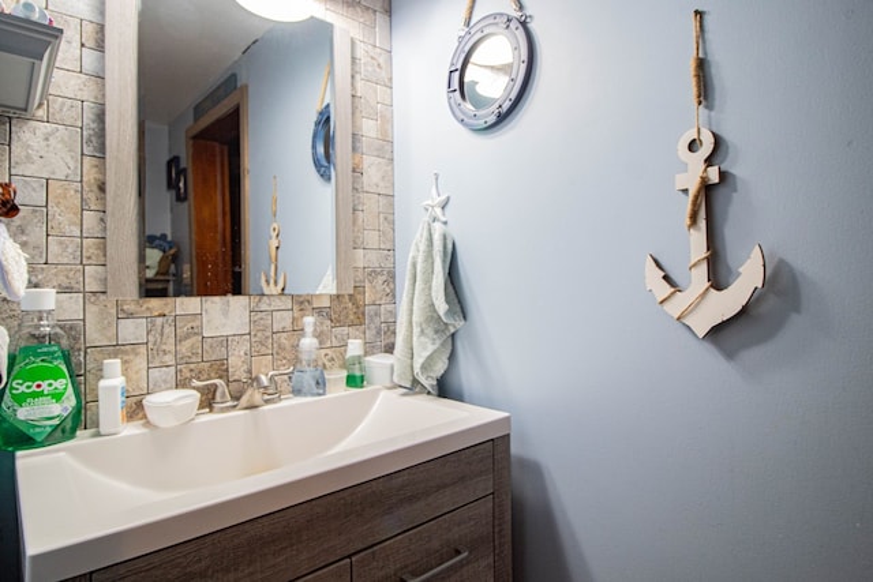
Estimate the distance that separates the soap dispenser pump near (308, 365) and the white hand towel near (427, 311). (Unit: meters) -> 0.301 meters
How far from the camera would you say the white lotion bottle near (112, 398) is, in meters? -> 1.050 meters
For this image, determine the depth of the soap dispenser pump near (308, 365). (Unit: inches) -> 52.2 inches
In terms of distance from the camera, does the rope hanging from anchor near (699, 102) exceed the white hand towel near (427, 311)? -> no
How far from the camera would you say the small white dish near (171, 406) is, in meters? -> 1.088 meters
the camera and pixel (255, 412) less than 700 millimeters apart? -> no
